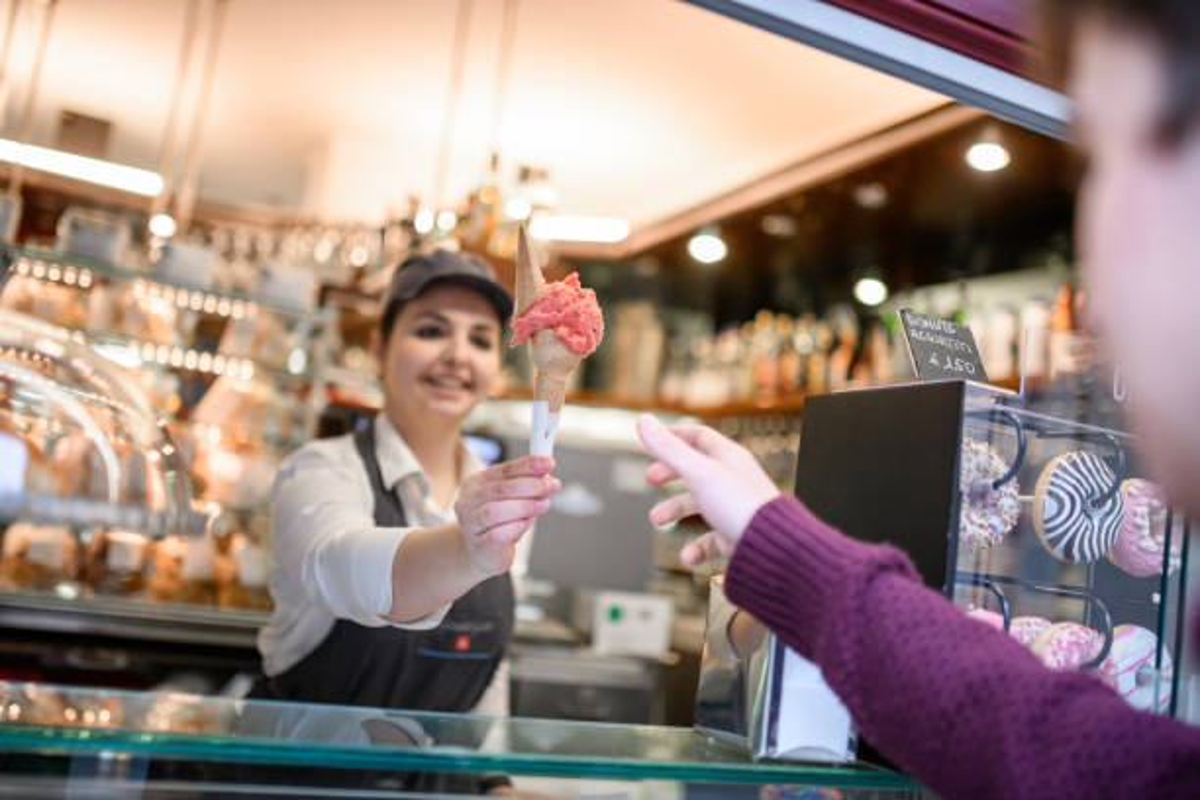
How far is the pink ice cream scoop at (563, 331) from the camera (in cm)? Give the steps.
Edge pixels: (520, 226), (556, 412)
Actual span ≈ 21.9 cm
Apparent span = sqrt((556 - 520)^2 + (412 - 226)^2) = 189 px
Focal length ≈ 990 px
Depth = focal length * actual span / apparent span = 990 * 21.9 / 189 = 114.7 cm
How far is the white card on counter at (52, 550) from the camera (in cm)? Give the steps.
Edge pixels: (26, 552), (73, 552)
Actual span ≈ 13.6 cm
Apparent span = 73 - 26 = 47 px
Depth = focal length * actual span / apparent span = 990 * 13.6 / 47 = 286.5 cm
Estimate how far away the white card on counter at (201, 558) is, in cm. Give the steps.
Edge pixels: (202, 536), (202, 581)
Actual span ≈ 13.8 cm
Apparent span = 581 - 536 = 45 px
Depth = focal length * actual span / apparent span = 990 * 13.8 / 45 = 303.6 cm
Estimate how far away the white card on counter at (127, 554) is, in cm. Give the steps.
Edge pixels: (106, 551), (146, 551)
Actual span ≈ 12.0 cm
Apparent span = 146 - 106 = 40 px
Depth = focal length * actual span / apparent span = 990 * 12.0 / 40 = 297.0 cm
